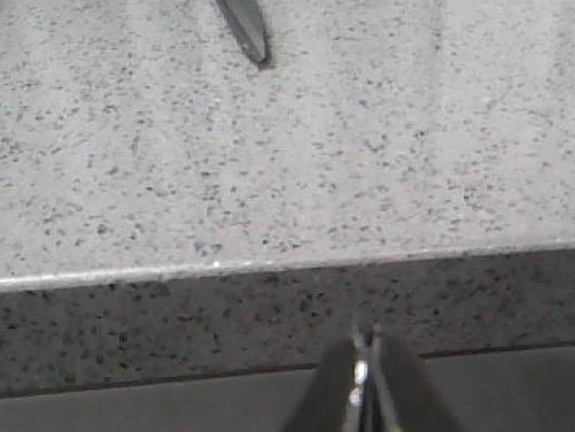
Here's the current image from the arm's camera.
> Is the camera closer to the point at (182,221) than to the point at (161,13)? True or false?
true
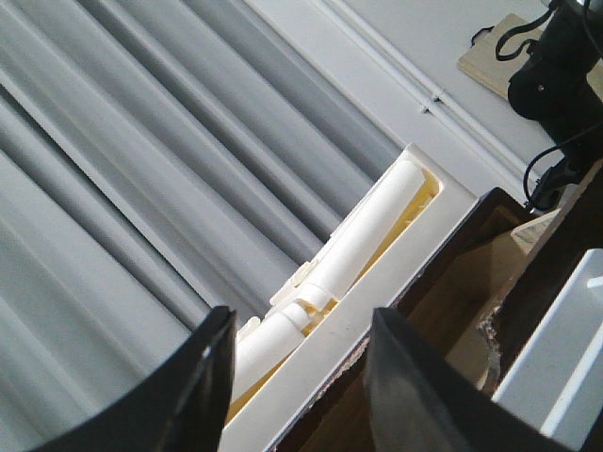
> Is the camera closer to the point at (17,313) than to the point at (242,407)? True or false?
false
